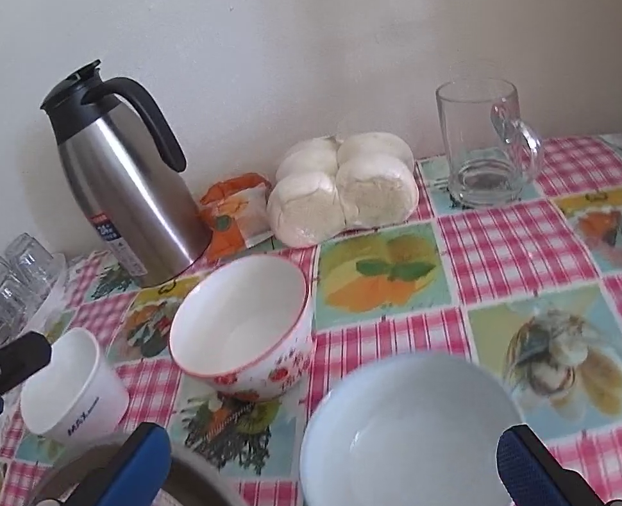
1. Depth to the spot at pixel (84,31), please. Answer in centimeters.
42.4 cm.
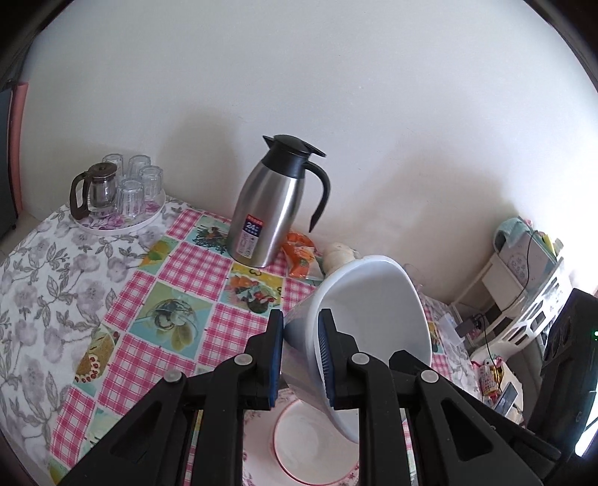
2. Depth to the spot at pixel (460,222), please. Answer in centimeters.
59.8 cm.
